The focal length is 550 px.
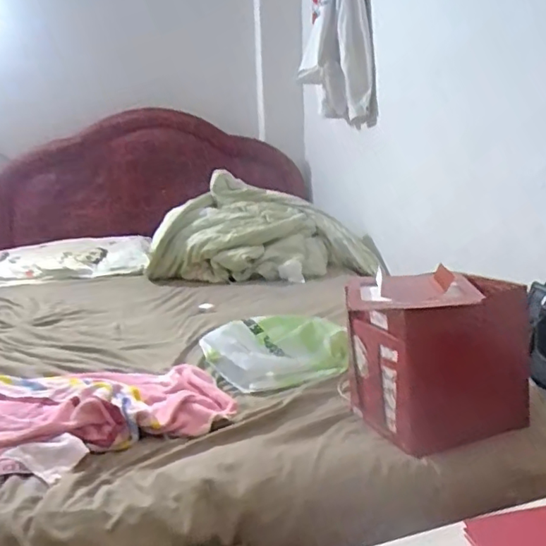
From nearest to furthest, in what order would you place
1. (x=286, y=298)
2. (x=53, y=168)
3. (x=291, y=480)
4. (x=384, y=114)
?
1. (x=291, y=480)
2. (x=286, y=298)
3. (x=384, y=114)
4. (x=53, y=168)

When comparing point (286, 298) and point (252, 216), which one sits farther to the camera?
point (252, 216)

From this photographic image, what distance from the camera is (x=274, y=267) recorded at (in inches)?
74.15

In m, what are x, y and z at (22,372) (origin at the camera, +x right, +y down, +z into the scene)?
(-0.571, 0.226, 1.241)

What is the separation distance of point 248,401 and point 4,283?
1449mm

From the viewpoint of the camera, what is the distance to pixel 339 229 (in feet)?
6.478

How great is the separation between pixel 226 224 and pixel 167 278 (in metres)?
0.302

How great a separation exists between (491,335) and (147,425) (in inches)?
23.58

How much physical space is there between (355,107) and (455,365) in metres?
1.274

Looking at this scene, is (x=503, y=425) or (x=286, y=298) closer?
(x=503, y=425)

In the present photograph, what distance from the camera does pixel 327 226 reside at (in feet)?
6.553

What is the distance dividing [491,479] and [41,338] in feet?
3.821

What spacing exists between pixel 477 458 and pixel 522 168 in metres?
1.367

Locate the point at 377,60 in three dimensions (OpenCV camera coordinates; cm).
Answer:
(37.1, -75.9, 194.5)

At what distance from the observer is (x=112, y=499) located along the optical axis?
757 millimetres

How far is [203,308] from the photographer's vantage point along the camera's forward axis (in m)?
1.732

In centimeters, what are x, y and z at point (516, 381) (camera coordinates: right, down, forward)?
(40.5, 18.0, 90.8)

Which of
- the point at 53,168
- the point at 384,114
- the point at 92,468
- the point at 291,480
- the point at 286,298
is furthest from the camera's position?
the point at 53,168

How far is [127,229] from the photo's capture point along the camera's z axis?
2.541 metres

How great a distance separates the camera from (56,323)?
167.2cm

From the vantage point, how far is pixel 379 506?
73.6cm

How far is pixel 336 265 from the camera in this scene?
1.959m

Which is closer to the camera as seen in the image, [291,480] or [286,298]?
[291,480]
